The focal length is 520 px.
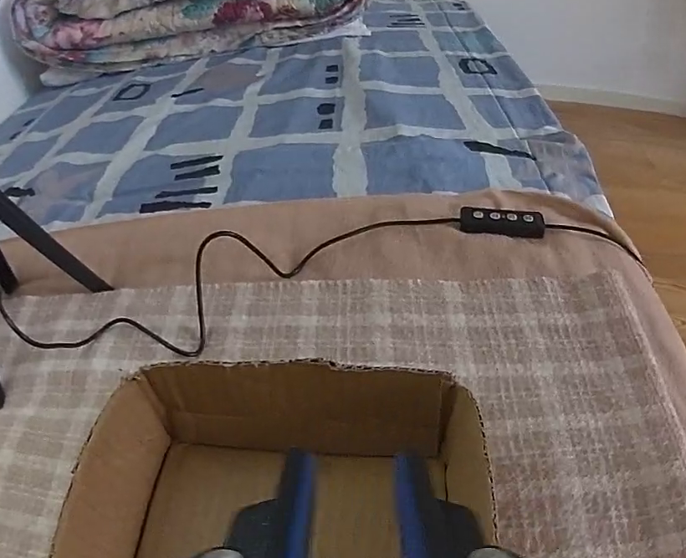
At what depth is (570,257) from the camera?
1.215ft

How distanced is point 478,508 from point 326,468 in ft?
0.305

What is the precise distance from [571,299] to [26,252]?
48.7 cm

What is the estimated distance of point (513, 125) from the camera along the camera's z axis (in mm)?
595

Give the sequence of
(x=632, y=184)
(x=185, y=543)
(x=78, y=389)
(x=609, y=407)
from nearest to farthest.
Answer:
(x=185, y=543) < (x=609, y=407) < (x=78, y=389) < (x=632, y=184)

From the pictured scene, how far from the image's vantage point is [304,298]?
35.6 centimetres

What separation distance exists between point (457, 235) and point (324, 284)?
11.3 centimetres

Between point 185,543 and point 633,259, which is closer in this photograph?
point 185,543

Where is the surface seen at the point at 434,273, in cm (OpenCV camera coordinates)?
(6.6, -0.4, 36.7)

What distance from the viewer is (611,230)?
40.1 cm

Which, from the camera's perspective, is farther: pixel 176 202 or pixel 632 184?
pixel 632 184

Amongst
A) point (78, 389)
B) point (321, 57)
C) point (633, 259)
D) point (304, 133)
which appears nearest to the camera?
point (78, 389)

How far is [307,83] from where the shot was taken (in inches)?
29.11

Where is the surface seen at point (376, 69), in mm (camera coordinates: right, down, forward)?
(51, -330, 761)

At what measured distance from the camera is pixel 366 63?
78.3cm

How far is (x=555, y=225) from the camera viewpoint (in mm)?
399

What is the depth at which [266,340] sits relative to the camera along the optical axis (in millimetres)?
330

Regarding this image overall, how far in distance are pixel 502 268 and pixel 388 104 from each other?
36.4 cm

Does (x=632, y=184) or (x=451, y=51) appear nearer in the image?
(x=451, y=51)

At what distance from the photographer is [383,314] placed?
1.108ft

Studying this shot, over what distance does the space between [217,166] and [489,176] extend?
0.953ft

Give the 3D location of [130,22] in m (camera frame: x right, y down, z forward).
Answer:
(-0.414, -0.512, 0.862)

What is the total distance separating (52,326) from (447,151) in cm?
41.8
